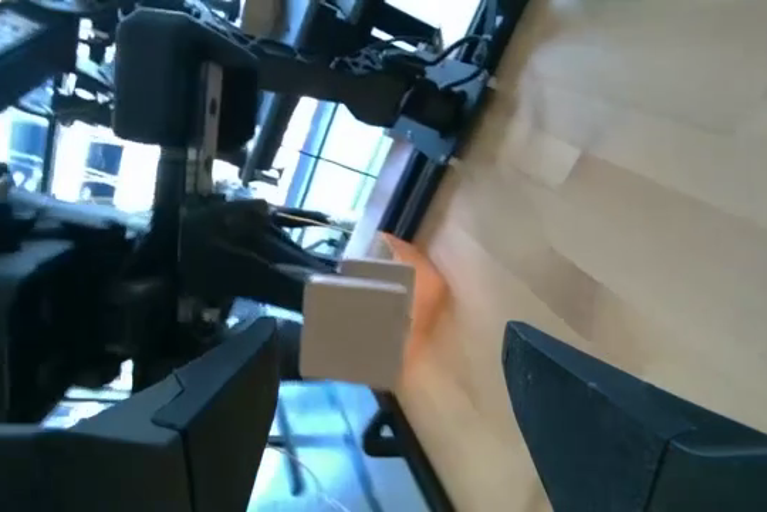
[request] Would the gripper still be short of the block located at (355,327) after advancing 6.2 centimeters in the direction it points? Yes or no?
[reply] no
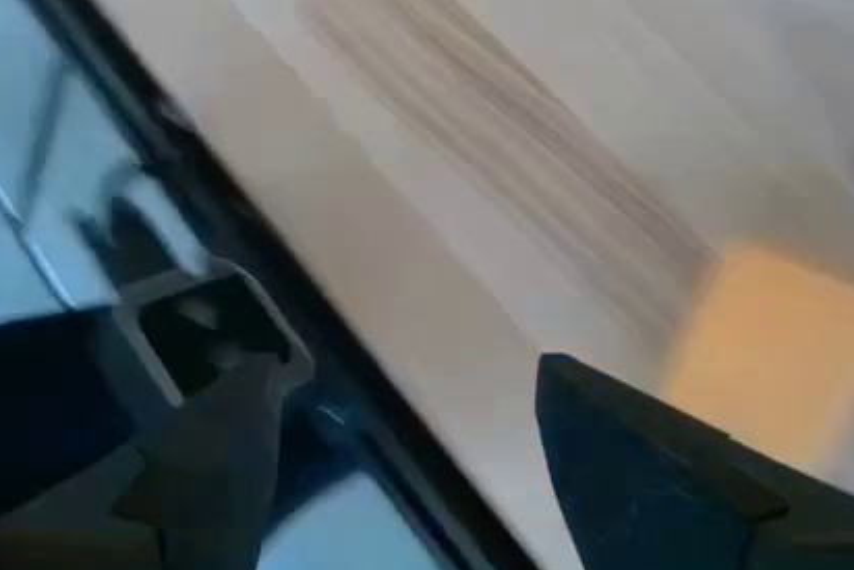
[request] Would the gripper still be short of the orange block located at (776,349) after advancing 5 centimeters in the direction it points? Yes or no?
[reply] no
